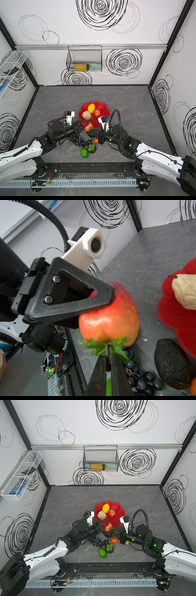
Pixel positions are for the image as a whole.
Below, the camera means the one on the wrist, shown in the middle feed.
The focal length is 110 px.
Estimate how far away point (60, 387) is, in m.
0.325
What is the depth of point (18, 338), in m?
0.311
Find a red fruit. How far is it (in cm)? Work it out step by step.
Position in the image: (109, 319)
Endpoints: (96, 341), (131, 298)
Apparent span = √((131 − 96)² + (341 − 298)²) = 55 px
True span ≈ 5.1 cm
Distance = focal length × true span / apparent span = 110 × 5.1 / 55 = 10.2 cm
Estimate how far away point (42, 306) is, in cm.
10.4
